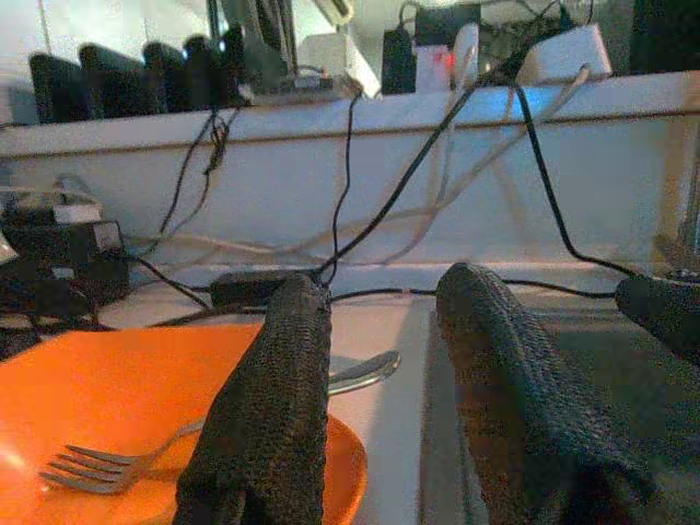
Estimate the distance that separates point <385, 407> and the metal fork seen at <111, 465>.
16.2 centimeters
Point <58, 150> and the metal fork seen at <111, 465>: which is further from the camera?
point <58, 150>
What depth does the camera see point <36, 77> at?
60.6 centimeters
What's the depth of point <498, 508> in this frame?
6.7 centimeters
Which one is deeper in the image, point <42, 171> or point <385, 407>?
point <42, 171>
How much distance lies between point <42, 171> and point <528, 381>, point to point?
72.3 centimeters
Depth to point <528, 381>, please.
6.3 centimeters
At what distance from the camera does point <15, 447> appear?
21.9 centimeters
